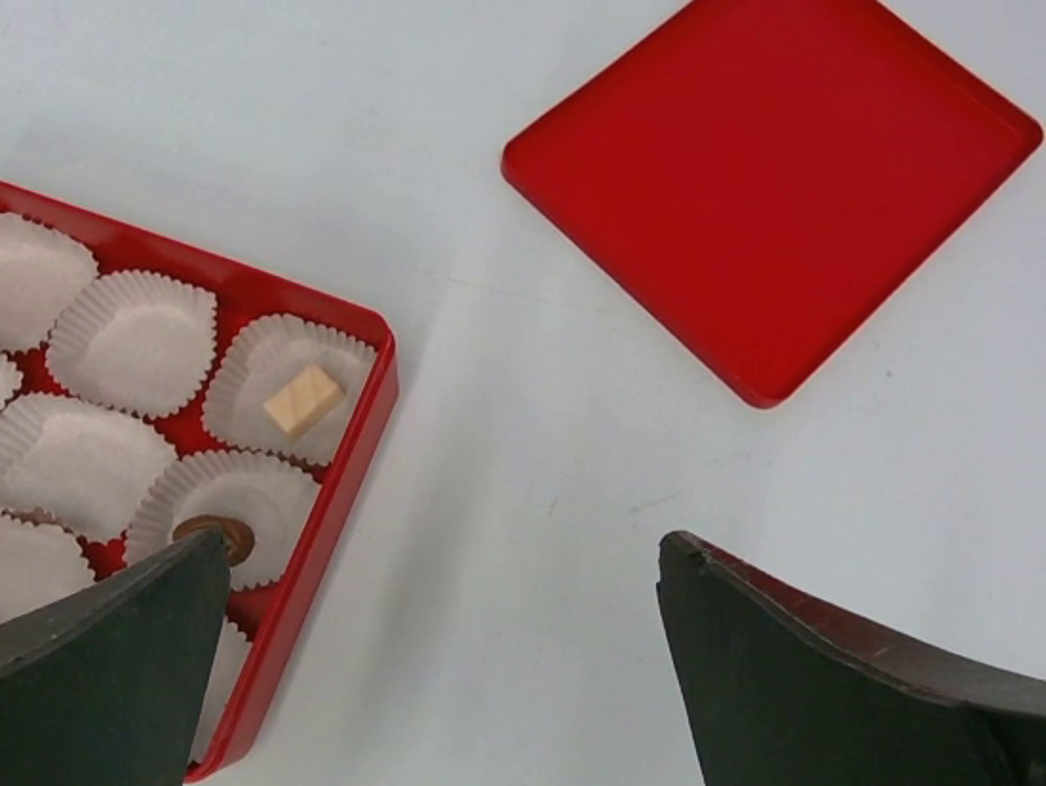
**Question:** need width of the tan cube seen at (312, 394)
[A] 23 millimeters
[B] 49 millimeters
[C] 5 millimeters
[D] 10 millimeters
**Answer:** A

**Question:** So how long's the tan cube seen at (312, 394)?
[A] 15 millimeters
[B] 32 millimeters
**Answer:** B

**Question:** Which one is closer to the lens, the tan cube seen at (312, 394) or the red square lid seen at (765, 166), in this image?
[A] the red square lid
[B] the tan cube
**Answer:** B

